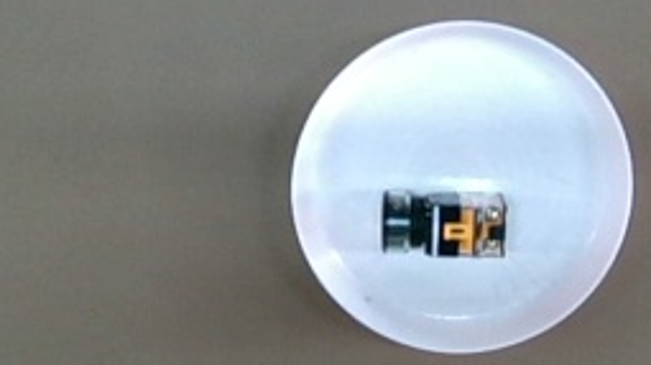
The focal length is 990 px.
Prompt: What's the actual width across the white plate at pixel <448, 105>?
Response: About 18.6 centimetres.

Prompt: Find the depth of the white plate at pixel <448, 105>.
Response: It's roughly 54.1 centimetres from the lens.

